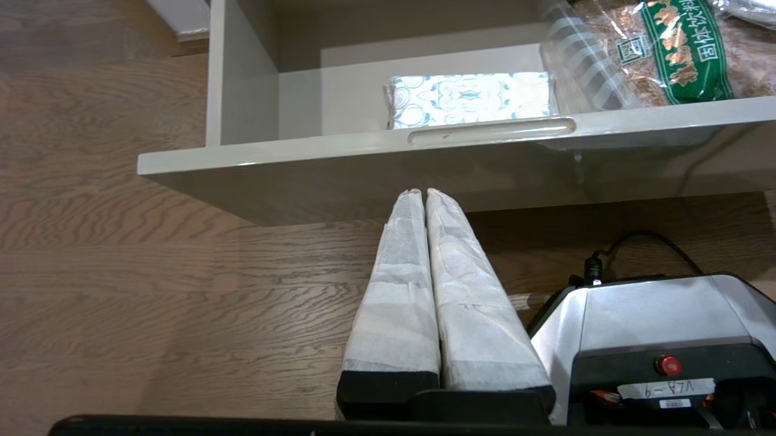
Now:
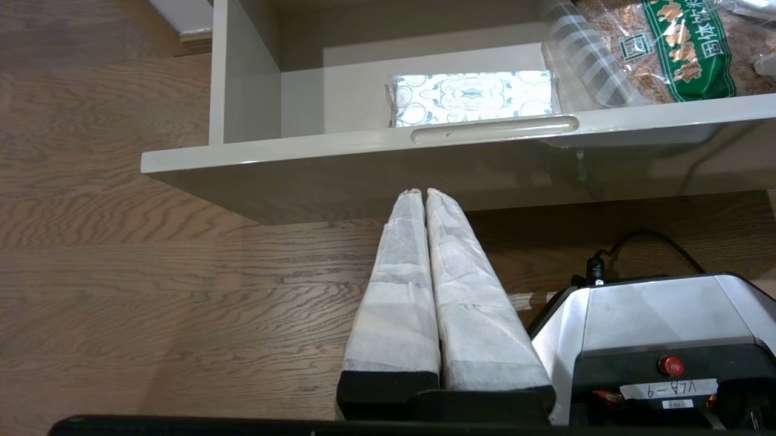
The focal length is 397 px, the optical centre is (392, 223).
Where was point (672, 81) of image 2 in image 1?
[668, 84]
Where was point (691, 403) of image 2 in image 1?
[688, 403]
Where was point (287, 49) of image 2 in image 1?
[285, 50]
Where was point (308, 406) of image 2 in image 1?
[307, 407]
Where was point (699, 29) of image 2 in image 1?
[696, 33]
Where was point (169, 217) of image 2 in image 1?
[167, 217]
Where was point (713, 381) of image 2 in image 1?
[710, 381]
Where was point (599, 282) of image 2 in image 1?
[596, 282]
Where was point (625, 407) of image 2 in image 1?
[623, 406]
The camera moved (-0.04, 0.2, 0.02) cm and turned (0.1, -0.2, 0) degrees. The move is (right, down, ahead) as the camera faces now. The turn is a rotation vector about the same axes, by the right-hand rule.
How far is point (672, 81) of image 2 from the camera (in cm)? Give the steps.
In image 1: (668, 84)
Lens distortion: small
With the camera's turn undone = (668, 84) rotated by (-0.1, 0.2, 0) degrees = (670, 84)
Parallax in y = 84 − 81 = 3 px, too small to triangulate
Depth by eye ≈ 46.9 cm
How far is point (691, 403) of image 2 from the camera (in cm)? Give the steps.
In image 1: (688, 403)
Lens distortion: small
With the camera's turn undone = (688, 403) rotated by (-0.1, 0.2, 0) degrees = (690, 404)
Parallax in x = 690 − 691 = -1 px, too small to triangulate
Depth by eye ≈ 56.9 cm
